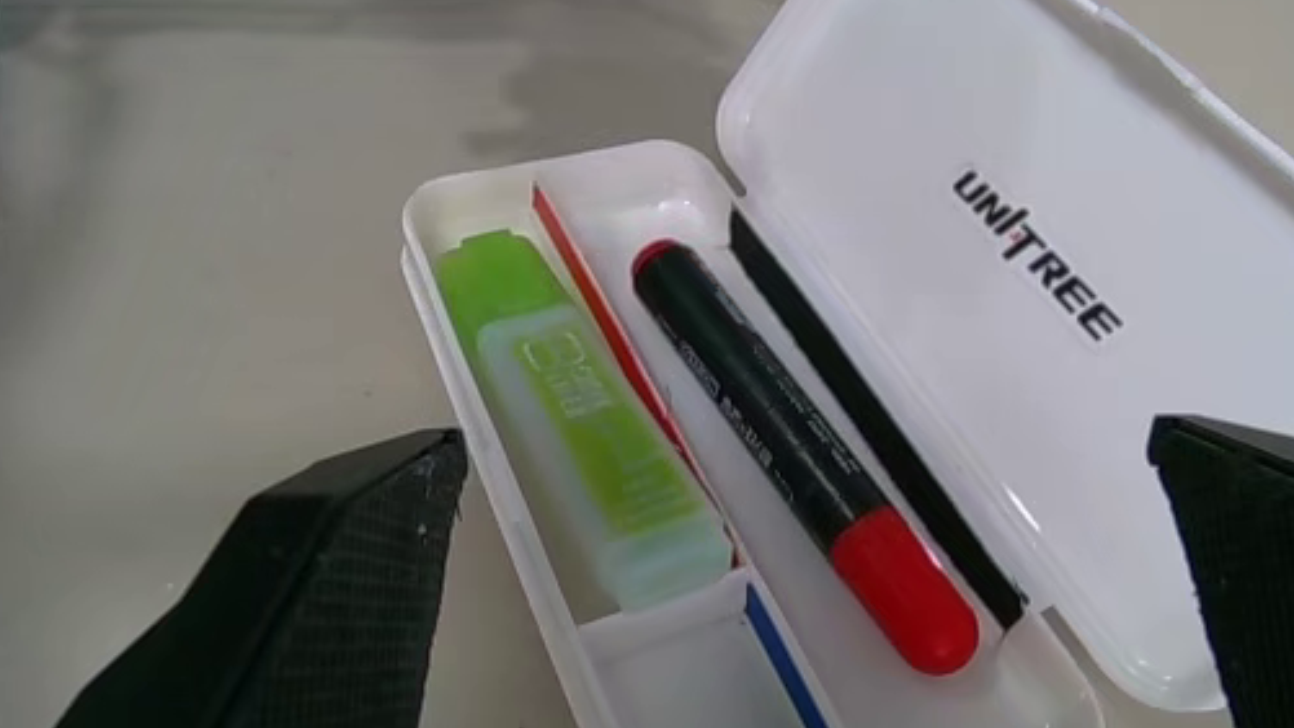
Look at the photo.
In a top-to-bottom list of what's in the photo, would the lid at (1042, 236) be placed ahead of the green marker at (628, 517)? Yes.
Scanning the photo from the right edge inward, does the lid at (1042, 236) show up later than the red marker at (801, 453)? No.
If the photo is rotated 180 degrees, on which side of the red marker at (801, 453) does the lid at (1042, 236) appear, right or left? Left.
